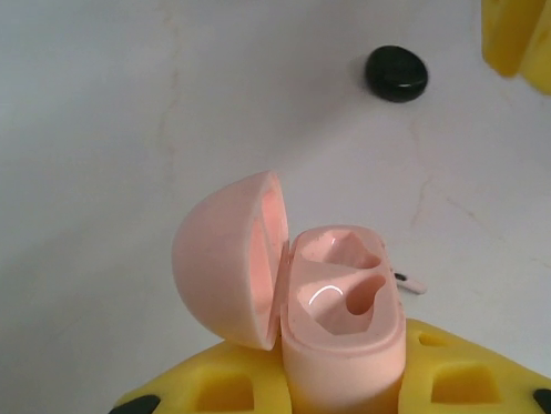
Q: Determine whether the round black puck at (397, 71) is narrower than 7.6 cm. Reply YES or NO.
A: YES
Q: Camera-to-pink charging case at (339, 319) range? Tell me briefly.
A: Looks like 7.8 cm.
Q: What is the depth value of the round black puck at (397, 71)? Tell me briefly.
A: About 31.6 cm.
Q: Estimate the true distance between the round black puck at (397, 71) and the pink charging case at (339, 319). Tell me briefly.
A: Best guess: 26.3 cm.
